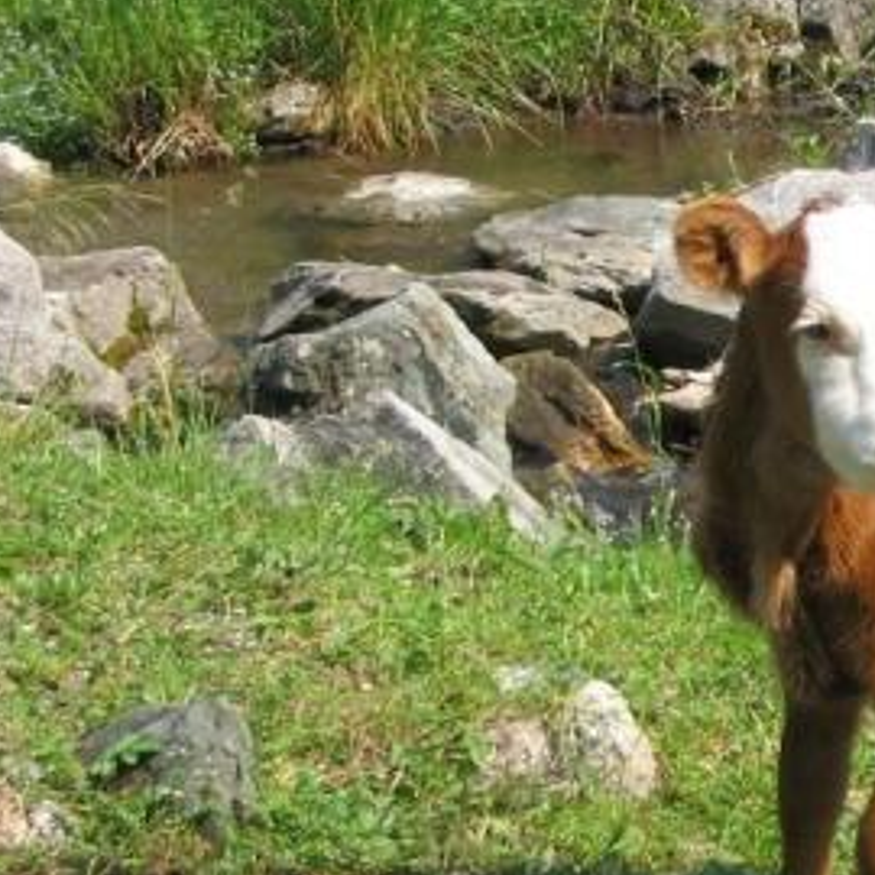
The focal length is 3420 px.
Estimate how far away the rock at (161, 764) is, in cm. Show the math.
Edges: (79, 756), (255, 756)
Actual size ~ 36.7 cm
Size in the image = 255 - 79 = 176 px
Distance from the camera = focal length * actual size / size in the image = 3420 * 36.7 / 176 = 713.1 cm
